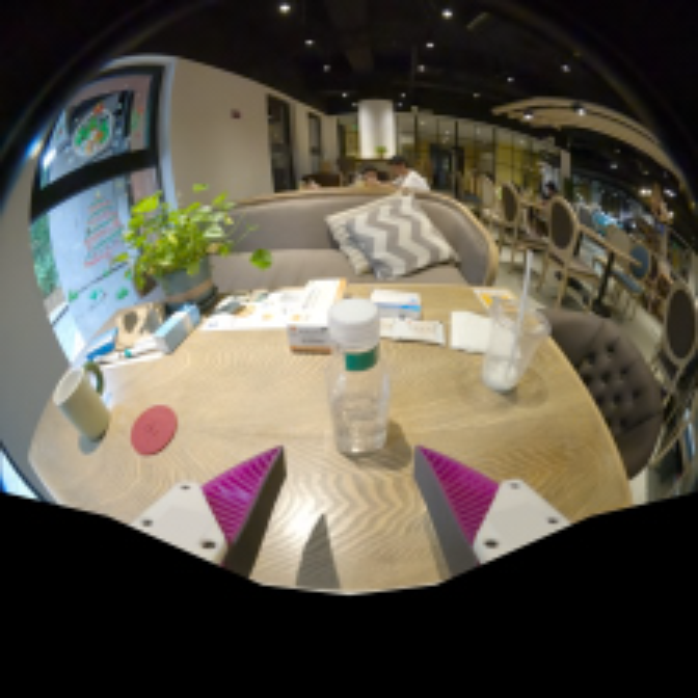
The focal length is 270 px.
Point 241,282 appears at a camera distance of 45.5 in.
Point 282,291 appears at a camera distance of 23.5 in.
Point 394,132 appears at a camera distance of 145.7 in.
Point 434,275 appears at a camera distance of 43.9 in.
